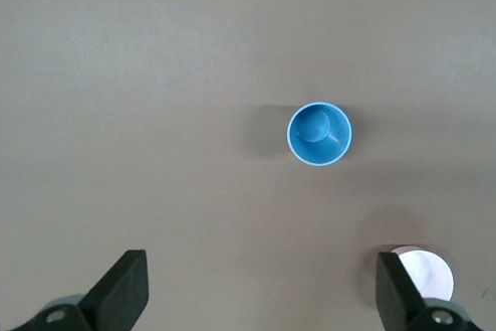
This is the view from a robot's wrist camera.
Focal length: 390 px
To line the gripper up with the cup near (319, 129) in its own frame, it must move 2.2 cm up.
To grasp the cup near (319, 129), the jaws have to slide right.
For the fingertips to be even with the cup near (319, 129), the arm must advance 44.2 cm.
